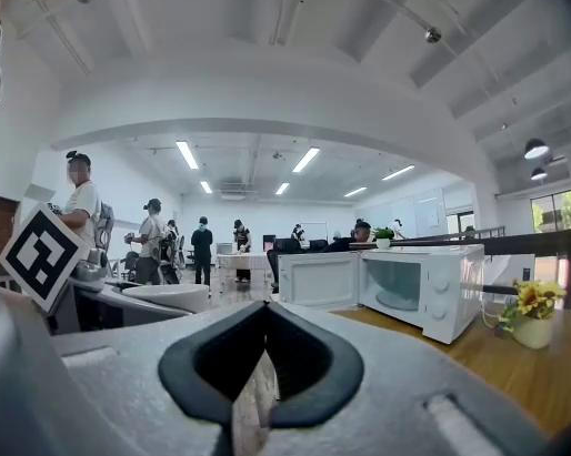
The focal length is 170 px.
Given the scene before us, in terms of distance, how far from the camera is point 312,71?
5.068 feet

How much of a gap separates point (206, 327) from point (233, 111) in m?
1.725

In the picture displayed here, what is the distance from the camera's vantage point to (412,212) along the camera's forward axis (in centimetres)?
445.5

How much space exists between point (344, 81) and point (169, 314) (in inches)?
103.98

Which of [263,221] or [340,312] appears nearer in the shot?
[340,312]

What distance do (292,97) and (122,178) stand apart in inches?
142.45

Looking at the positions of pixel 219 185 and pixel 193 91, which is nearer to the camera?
pixel 193 91

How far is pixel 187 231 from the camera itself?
4538mm

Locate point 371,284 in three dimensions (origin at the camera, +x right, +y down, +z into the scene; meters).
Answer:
(0.417, 0.274, 0.755)

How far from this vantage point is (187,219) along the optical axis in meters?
4.549

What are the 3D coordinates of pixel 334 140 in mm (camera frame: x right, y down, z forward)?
(582, -997, 1758)

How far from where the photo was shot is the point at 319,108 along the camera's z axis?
60.44 inches

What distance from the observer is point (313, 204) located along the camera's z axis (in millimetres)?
5247

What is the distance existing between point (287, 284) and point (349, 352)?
2.086 ft

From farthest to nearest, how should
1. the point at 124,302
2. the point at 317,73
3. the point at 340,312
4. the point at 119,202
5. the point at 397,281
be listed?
the point at 119,202 > the point at 317,73 > the point at 397,281 > the point at 340,312 > the point at 124,302

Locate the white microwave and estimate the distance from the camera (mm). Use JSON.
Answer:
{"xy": [404, 283], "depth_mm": 737}

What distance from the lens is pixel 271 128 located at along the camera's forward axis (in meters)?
1.506

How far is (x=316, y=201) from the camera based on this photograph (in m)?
5.272
